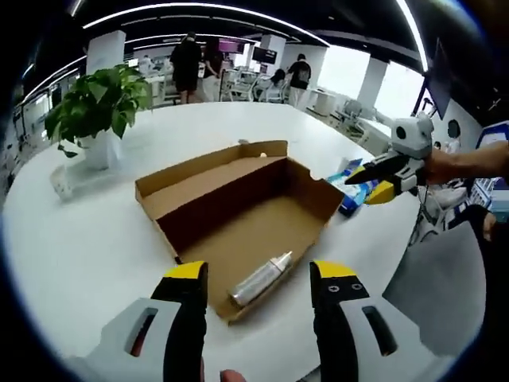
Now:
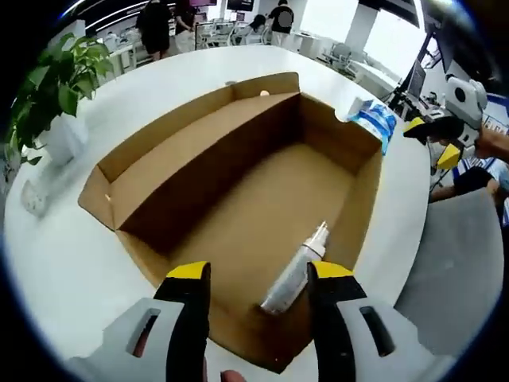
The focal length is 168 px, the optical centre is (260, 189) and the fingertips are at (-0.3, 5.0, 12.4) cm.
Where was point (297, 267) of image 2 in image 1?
[264, 276]
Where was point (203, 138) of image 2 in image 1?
[216, 183]
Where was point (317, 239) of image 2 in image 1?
[283, 261]
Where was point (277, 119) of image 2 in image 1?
[270, 175]
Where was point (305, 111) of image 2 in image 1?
[290, 171]
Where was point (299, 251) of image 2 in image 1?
[266, 265]
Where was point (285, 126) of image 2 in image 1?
[275, 181]
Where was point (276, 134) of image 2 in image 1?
[267, 186]
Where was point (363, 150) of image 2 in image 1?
[331, 201]
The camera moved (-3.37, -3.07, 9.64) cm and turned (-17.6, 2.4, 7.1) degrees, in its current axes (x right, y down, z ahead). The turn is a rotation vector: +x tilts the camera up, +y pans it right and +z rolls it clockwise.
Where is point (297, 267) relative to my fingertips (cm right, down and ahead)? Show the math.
Match in image 1: (264, 276)
Lens distortion: small
Without the rotation = (264, 276) rotated by (17.6, -2.4, -7.1) degrees = (264, 217)
Shift in y = 217 - 267 = -50 px
Pixels from centre = 217 - 189 = 28 px
Depth = (focal length * move down - pixels from centre * move ahead) / shift = (168 * (-3.07) - 28 * 9.64) / (-50) = (-515.76 - 269.92) / (-50) = -785.68 / (-50) = 15.7 cm
Right of the camera ≈ 3.7 cm
Down from the camera ≈ 8.0 cm
Offset = (right, down, depth) - fingertips = (3.7, 8.0, 15.7) - (-0.3, 5.0, 12.4) = (4.0, 3.0, 3.3) cm
Between the fingers? no
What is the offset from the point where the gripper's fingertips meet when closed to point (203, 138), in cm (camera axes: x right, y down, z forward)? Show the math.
Match in image 1: (216, 183)
Lens distortion: small
Without the rotation = (216, 183) rotated by (17.6, -2.4, -7.1) degrees = (202, 135)
Shift in y = 135 - 138 = -3 px, too small to triangulate
Depth ≈ 16.2 cm
Right of the camera ≈ -5.9 cm
Down from the camera ≈ -5.3 cm
Offset = (right, down, depth) - fingertips = (-5.9, -5.3, 16.2) - (-0.3, 5.0, 12.4) = (-5.6, -10.3, 3.8) cm
Between the fingers? no
